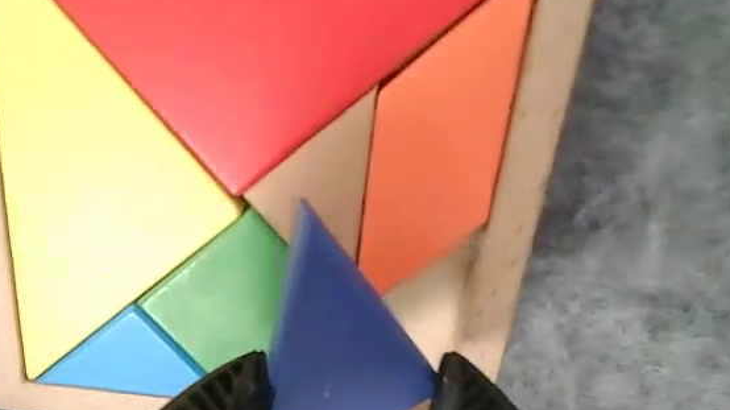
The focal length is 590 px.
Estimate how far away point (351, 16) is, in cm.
10.7
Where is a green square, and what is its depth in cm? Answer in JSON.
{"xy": [218, 301], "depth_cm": 13.2}
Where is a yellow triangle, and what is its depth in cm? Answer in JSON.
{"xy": [108, 202], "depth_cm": 12.4}
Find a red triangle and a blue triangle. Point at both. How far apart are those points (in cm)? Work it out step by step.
Red triangle: at (244, 53), depth ≈ 11.0 cm
Blue triangle: at (349, 371), depth ≈ 11.3 cm
Gap across the image ≈ 6.2 cm
Depth gap = 11.3 - 11.0 = 0.3 cm
Total distance = √(gap across the image² + depth gap²) = √(6.2² + 0.3²) = 6.2 cm
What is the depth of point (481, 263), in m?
0.129
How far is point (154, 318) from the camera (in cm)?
13.4
